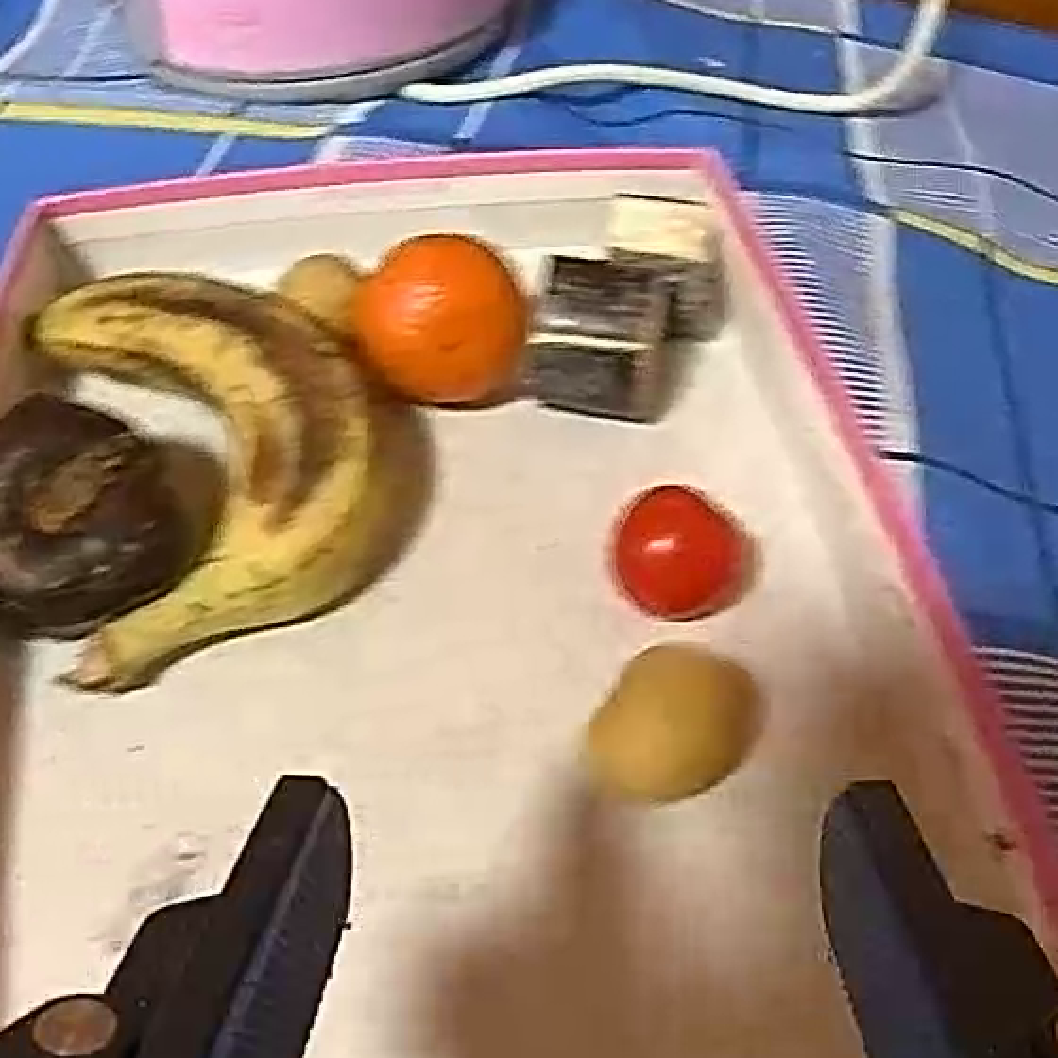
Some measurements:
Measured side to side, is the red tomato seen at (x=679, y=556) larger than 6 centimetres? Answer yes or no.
no
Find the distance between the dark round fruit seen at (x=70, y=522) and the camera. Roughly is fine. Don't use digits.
twenty-one centimetres
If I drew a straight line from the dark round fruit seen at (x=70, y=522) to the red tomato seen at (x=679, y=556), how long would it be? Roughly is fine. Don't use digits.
twelve centimetres
